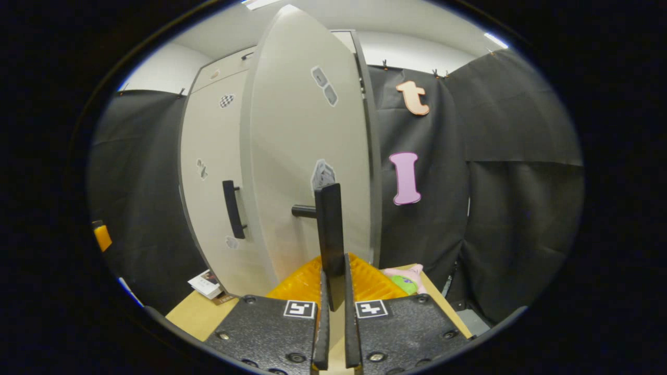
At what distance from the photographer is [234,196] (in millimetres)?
296

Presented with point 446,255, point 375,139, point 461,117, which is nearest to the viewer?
point 375,139

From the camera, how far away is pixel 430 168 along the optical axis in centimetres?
83.6

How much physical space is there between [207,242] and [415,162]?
98.7cm

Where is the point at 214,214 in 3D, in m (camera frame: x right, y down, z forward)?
(-0.299, 0.064, 0.337)

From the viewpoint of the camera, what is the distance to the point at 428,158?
2.702 ft

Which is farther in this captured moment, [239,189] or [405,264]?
[405,264]

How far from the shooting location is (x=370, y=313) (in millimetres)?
61

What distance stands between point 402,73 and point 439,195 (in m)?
0.923

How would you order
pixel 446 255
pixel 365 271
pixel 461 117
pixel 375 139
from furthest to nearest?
pixel 446 255 > pixel 461 117 > pixel 375 139 > pixel 365 271

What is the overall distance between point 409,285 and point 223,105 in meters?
0.901

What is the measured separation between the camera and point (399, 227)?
0.889 metres

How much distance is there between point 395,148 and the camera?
818 mm

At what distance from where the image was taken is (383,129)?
2.637 ft

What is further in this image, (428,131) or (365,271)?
(428,131)

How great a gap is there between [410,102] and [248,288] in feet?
4.093

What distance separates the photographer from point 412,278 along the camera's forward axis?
0.547m

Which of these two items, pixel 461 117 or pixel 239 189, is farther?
pixel 461 117

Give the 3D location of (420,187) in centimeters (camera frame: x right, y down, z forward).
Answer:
(48.1, -2.7, 85.1)

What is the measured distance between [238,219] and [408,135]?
0.887 metres

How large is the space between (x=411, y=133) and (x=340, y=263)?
2.968ft

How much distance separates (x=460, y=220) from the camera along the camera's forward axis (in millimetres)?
858

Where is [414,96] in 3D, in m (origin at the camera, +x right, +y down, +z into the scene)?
(0.481, -0.650, 0.774)
